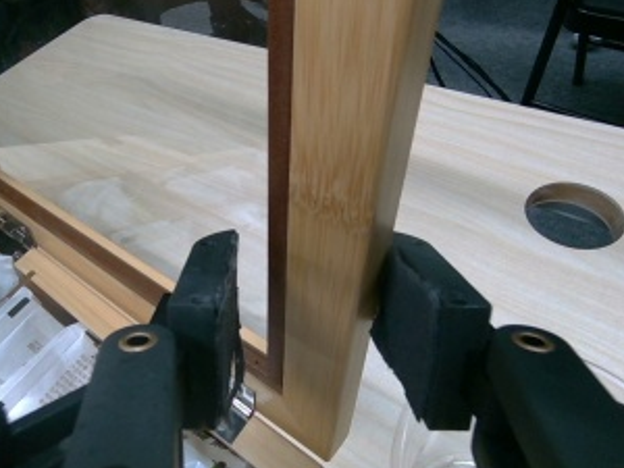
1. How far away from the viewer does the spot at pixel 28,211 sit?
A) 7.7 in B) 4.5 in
A
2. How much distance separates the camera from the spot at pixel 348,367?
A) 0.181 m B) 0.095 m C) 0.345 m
B
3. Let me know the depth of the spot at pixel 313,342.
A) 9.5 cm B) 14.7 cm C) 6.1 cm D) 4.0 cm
A
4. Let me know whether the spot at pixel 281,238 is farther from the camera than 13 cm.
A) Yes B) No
B
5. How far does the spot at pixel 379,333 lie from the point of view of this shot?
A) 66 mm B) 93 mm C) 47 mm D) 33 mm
B
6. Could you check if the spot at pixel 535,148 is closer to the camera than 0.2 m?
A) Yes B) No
B
